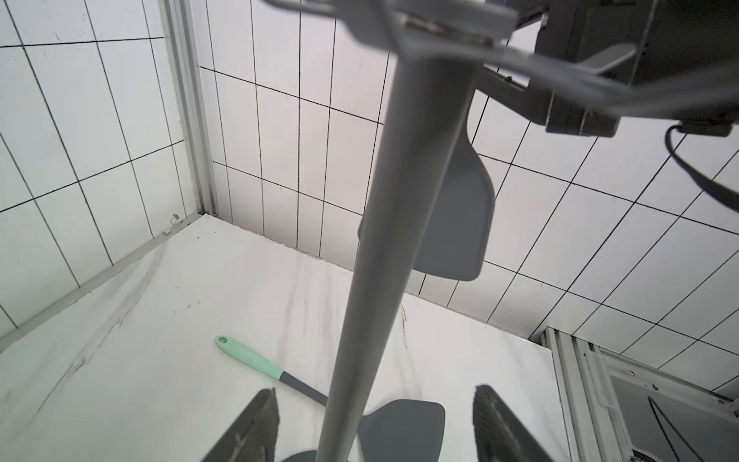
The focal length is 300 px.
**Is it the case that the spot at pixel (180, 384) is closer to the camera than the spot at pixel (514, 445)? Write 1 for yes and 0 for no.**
0

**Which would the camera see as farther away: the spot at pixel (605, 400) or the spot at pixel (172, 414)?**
The spot at pixel (605, 400)

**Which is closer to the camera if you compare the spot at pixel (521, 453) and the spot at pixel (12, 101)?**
The spot at pixel (521, 453)

